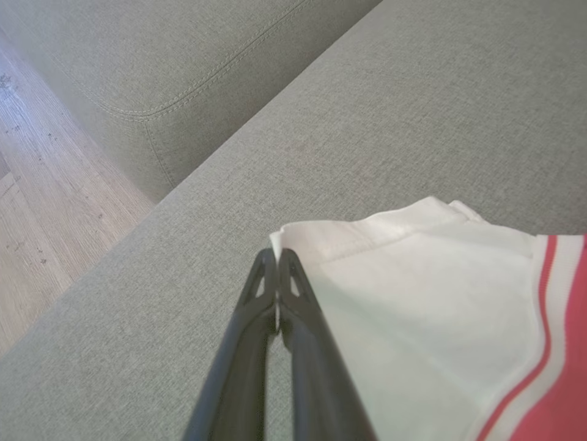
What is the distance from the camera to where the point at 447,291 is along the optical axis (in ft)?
0.469

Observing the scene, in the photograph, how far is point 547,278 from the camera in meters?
0.137

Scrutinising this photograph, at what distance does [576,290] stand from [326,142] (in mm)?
156

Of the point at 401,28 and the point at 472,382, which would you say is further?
the point at 401,28

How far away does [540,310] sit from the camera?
133 millimetres

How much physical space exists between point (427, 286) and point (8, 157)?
110.8cm

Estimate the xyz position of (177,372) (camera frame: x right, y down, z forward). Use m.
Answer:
(-0.066, 0.086, 0.161)

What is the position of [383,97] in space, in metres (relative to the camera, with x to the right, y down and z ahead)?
(0.065, -0.088, 0.221)

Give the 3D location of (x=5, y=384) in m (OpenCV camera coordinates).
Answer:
(-0.202, 0.116, 0.184)

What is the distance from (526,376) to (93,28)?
502mm

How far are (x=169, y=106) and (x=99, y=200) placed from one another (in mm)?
501

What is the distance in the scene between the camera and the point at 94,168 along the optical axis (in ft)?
2.377

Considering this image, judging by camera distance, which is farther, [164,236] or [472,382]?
[164,236]

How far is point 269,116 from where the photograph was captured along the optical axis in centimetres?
25.1

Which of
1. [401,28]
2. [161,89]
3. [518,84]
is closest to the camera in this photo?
[518,84]

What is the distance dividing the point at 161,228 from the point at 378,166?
15.9 centimetres

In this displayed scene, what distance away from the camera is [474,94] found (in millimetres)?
207

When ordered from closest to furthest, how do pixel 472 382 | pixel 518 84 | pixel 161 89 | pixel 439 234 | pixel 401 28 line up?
pixel 472 382, pixel 439 234, pixel 518 84, pixel 401 28, pixel 161 89

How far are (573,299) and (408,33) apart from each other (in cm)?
22.3

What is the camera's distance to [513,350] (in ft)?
0.428

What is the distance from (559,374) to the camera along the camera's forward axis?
0.406 ft

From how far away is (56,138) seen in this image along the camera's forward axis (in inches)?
30.96

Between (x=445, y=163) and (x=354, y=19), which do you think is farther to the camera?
(x=354, y=19)
